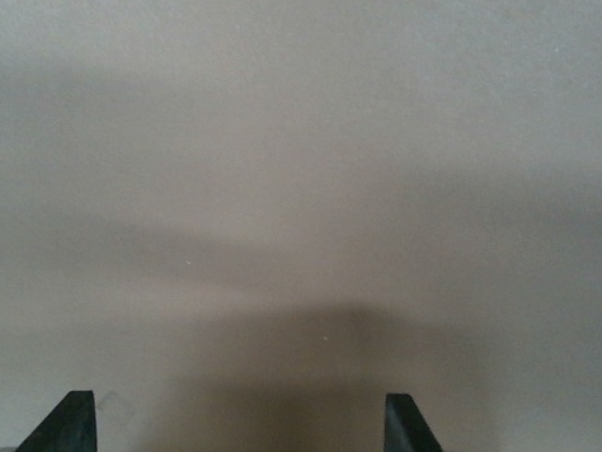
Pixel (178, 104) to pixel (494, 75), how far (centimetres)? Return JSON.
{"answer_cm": 16.7}

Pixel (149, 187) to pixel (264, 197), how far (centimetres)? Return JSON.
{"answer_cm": 6.7}

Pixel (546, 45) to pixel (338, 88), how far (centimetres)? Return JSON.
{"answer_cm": 10.6}

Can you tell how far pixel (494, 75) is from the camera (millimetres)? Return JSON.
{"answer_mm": 261}

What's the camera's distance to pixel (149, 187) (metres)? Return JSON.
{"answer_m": 0.279}

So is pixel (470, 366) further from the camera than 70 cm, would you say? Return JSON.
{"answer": false}

